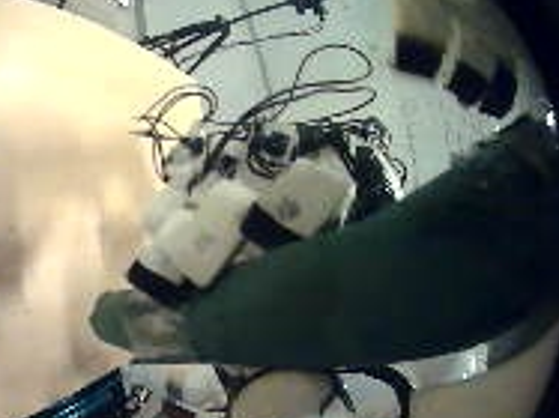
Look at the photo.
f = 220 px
[INFO] viewer distance to the spot at pixel (67, 100): 247 mm
[INFO] Distance (the spot at pixel (19, 252), the spot at pixel (67, 58)): 373 mm
[INFO] depth at the spot at pixel (112, 189): 338 mm
[INFO] the spot at pixel (67, 58) camera distance: 243 mm
